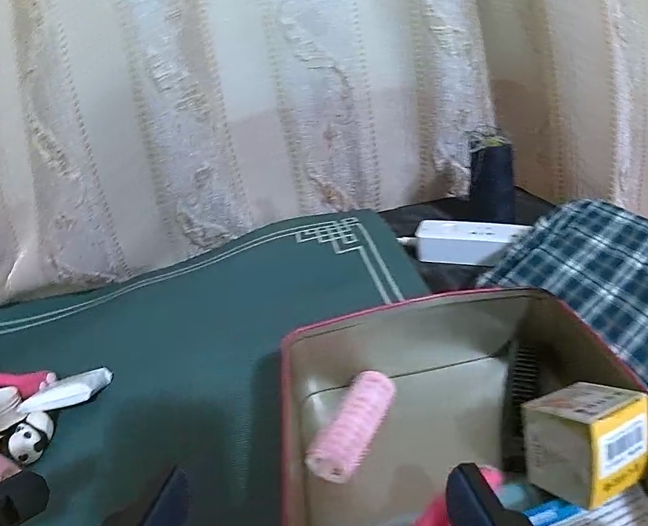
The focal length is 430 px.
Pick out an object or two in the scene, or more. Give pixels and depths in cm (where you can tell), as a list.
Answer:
- plaid cloth (630,293): 23.9 cm
- box (289,427)
- black comb (523,385): 23.5 cm
- yellow carton (588,441): 14.4 cm
- dark thread cone (490,178)
- pink roller (351,432): 22.0 cm

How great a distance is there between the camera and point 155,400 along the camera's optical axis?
310 millimetres

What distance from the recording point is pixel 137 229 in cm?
48.2

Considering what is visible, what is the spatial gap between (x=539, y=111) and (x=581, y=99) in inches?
3.14

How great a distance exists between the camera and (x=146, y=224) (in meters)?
0.483

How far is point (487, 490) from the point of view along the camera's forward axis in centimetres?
8.7

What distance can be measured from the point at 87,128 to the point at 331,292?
1.025ft

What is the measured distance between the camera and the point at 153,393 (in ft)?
1.043

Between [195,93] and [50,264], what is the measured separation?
0.876ft

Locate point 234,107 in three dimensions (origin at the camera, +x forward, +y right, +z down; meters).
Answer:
(0.468, -0.100, -0.185)

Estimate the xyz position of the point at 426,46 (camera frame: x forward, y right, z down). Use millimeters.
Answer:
(463, 122, -272)

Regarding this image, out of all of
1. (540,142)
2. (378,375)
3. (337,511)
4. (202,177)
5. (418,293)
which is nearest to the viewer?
(337,511)

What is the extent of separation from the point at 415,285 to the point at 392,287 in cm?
2.2

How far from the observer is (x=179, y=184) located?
462mm

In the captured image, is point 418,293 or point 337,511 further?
point 418,293

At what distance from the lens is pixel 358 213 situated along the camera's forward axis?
0.540m

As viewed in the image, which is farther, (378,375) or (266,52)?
(266,52)

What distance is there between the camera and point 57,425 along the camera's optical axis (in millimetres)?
300
